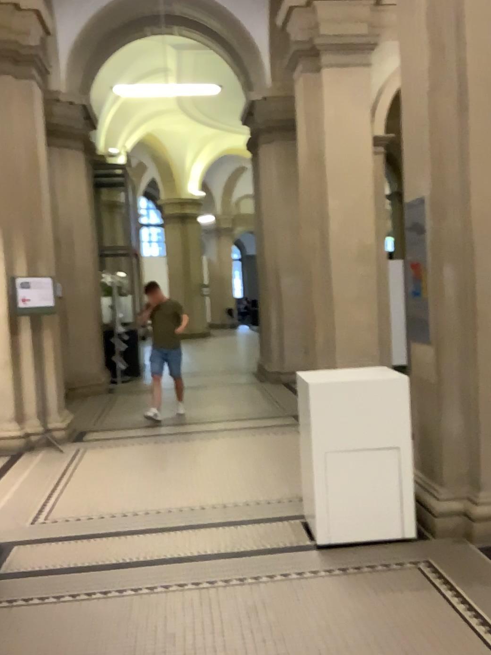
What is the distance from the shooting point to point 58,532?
4.69 metres

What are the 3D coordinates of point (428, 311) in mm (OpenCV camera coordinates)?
(1135, -97, 4719)

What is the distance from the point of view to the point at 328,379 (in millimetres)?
4508

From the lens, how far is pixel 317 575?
4086 millimetres

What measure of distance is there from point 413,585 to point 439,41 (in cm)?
312

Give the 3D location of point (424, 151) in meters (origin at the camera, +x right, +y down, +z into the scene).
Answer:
(1.14, -1.11, 4.83)

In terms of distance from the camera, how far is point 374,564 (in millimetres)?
4195

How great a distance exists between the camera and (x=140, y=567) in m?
4.32

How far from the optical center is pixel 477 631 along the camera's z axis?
3.30 meters

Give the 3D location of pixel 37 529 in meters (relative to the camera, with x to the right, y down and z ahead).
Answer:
(-1.28, 1.24, 4.73)

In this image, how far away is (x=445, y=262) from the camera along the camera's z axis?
4603 millimetres

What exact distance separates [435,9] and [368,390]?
2.32 meters

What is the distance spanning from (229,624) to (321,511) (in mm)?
1141

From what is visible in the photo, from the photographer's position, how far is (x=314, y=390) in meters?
4.49

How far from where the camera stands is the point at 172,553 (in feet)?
14.7
